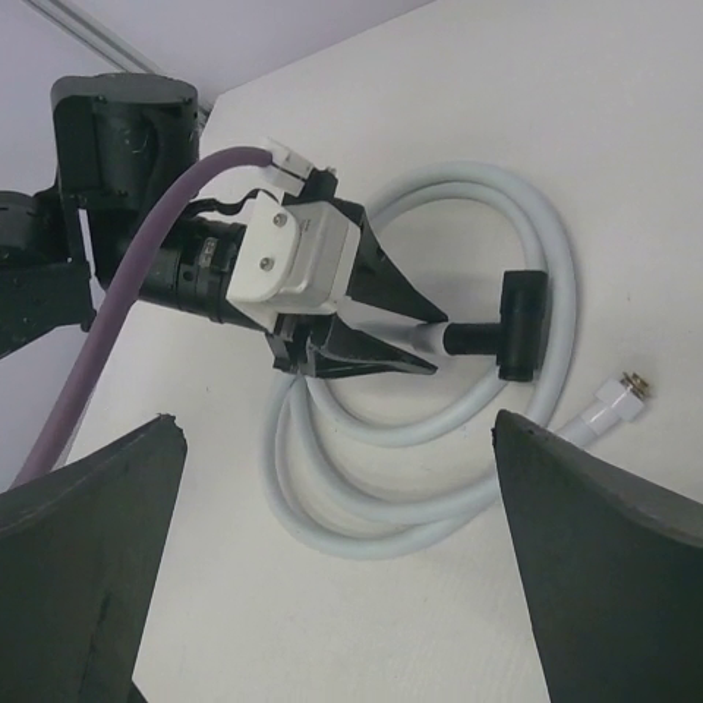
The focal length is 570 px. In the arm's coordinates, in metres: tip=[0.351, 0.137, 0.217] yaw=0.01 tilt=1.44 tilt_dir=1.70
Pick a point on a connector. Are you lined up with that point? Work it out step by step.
Connector: pixel (289, 169)
Going straight down, the gripper lands at: (622, 544)
Error right in the image ≈ -0.033 m
Error up in the image ≈ 0.122 m
Image right, in the arm's axes = (cos(yaw), sin(yaw)) = (cos(0.01), sin(0.01)) = (1.000, 0.010)
Image up, in the arm's axes = (-sin(yaw), cos(yaw)) = (-0.010, 1.000)
Move = error right * image right + error up * image up = -0.033 * (1.000, 0.010) + 0.122 * (-0.010, 1.000) = (-0.034, 0.122) m
Target = tip + move = (0.351, 0.137) + (-0.034, 0.122) = (0.317, 0.259) m
Length of the move = sqrt((-0.034)^2 + 0.122^2) = 0.127 m
Lined up (within 0.02 m)? 0.127 >= 0.02, so no
